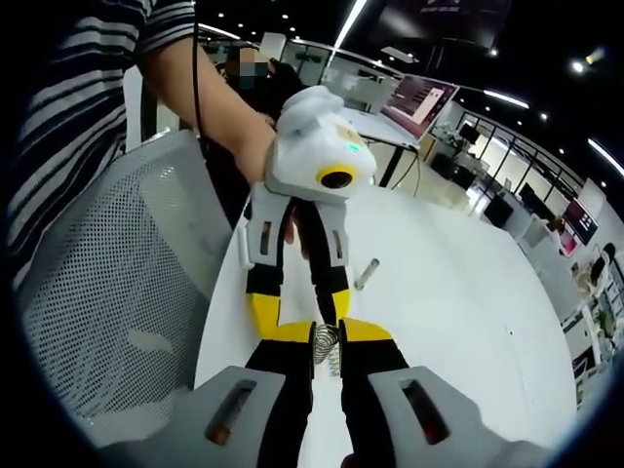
what is distance of point (186, 321) to the camera ~7.6 inches.
What's the straight distance from point (186, 321) over to point (453, 236)? ~25.4 inches.
Could you check which is nearer to the camera, point (316, 172) or point (434, 187)? Point (316, 172).
What depth would a depth sensor at the camera report for point (467, 204)? ~139.7 inches.
What is the distance between the camera and point (453, 236)? ~20.2 inches.
Tell me which of point (353, 98) and point (331, 179) is more distant from the lens. Point (353, 98).
